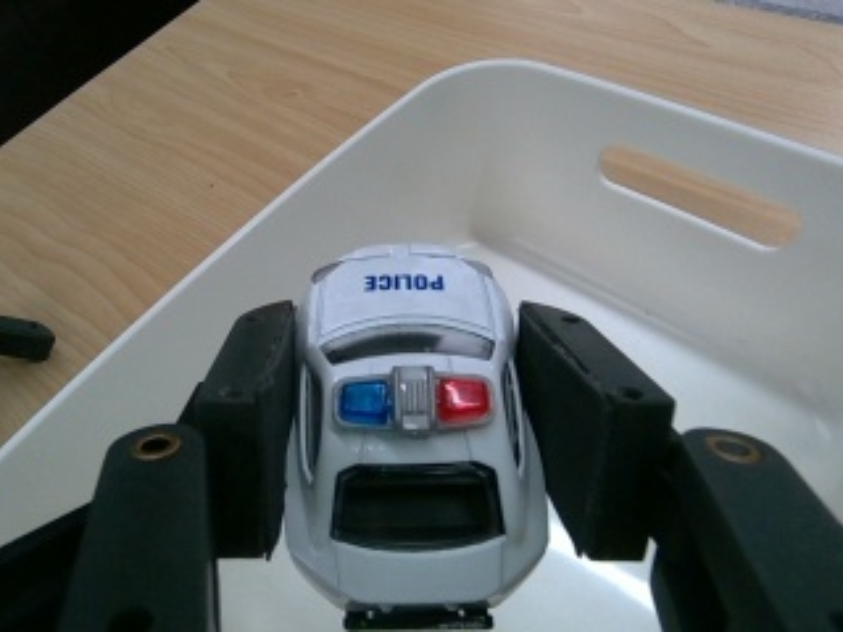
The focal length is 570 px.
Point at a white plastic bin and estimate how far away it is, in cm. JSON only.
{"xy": [709, 309], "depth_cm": 23.0}
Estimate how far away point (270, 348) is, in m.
0.086
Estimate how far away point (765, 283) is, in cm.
20.7
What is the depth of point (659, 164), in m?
0.297
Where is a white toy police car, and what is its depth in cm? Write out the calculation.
Pixel: (407, 446)
Edge pixels: (293, 427), (530, 427)
Span in the image = 530 - 293 = 237 px
Actual span ~ 3.8 cm
Distance = focal length * actual span / span in the image = 570 * 3.8 / 237 = 9.1 cm
